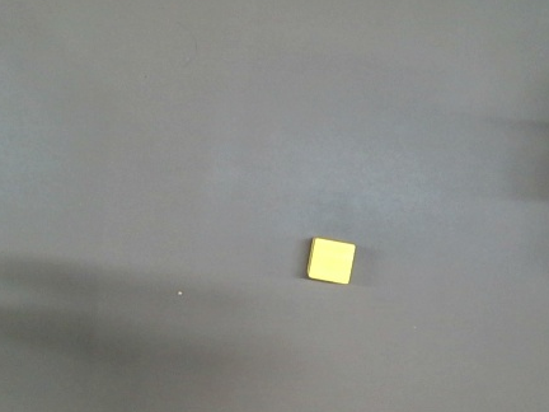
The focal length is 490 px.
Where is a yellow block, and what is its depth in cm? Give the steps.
Position in the image: (331, 258)
Edge pixels: (310, 257), (353, 264)
Size in pixels = √((353 - 310)² + (264 - 257)²) = 44 px
Actual size ≈ 5.2 cm
Depth = focal length · actual size / size in pixels = 490 · 5.2 / 44 = 57.9 cm
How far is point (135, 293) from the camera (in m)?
0.641
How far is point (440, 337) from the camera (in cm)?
65.2
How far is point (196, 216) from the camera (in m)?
0.637
